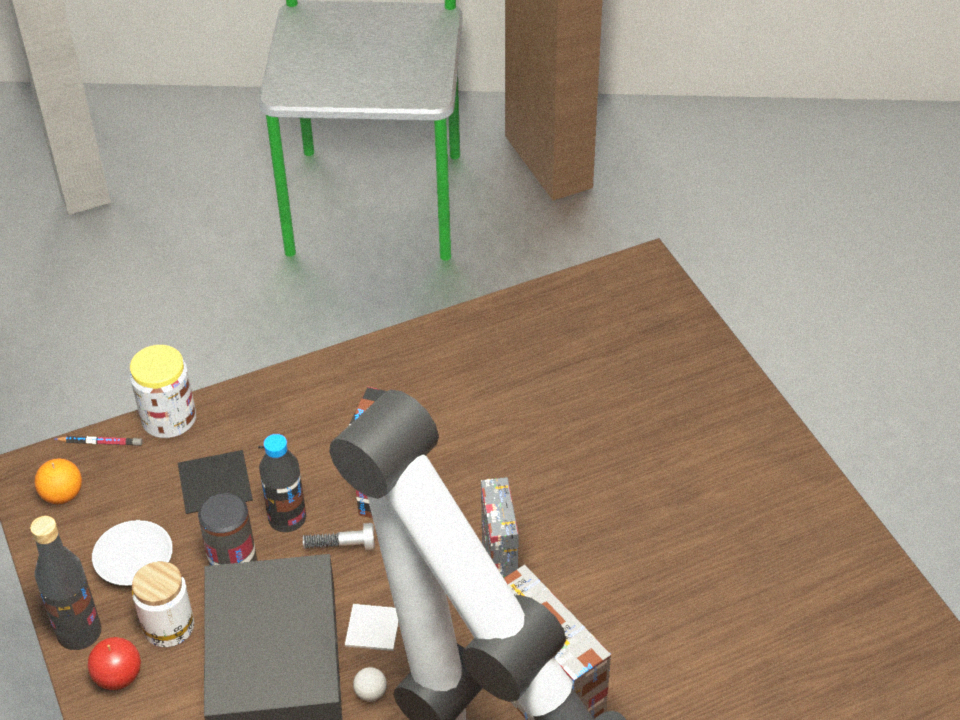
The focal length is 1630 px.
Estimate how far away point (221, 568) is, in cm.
216.6
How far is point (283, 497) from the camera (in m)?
2.234
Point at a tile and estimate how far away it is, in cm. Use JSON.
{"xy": [372, 627], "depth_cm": 217.5}
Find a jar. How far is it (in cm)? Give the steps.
Pixel: (162, 604)
Endpoints: (137, 610), (188, 597)
Apparent span = √((188 − 137)² + (610 − 597)²) = 53 px
Physical span ≈ 6.7 cm
Depth = focal length × physical span ÷ apparent span = 1630 × 6.7 ÷ 53 = 206.1 cm
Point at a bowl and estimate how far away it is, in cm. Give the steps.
Pixel: (130, 550)
Endpoints: (97, 572), (163, 529)
Apparent span = √((163 − 97)² + (572 − 529)²) = 79 px
Physical span ≈ 10.6 cm
Depth = focal length × physical span ÷ apparent span = 1630 × 10.6 ÷ 79 = 218.7 cm
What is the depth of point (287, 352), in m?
3.762
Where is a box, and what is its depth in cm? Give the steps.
Pixel: (271, 641)
Endpoints: (204, 637), (336, 637)
Apparent span = 336 − 204 = 132 px
Physical span ≈ 16.9 cm
Depth = focal length × physical span ÷ apparent span = 1630 × 16.9 ÷ 132 = 208.7 cm
